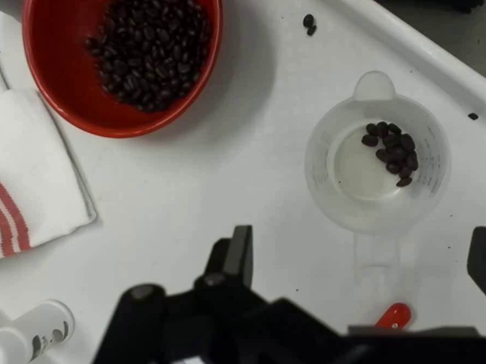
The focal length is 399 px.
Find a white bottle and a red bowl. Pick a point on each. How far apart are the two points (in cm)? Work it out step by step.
White bottle: at (37, 332), depth ≈ 34.8 cm
Red bowl: at (60, 69), depth ≈ 32.8 cm
Gap in the image plane ≈ 22.4 cm
Depth gap = 34.8 - 32.8 = 2.0 cm
Total distance = sqrt(gap in the image plane^2 + depth gap^2) = sqrt(22.4^2 + 2.0^2) = 22.5 cm
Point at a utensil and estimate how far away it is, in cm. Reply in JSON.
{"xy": [397, 313], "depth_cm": 31.1}
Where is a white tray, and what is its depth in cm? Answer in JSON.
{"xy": [196, 184], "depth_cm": 34.6}
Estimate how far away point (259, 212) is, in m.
0.337
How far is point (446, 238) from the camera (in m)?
0.308
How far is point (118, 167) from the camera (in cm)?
35.9
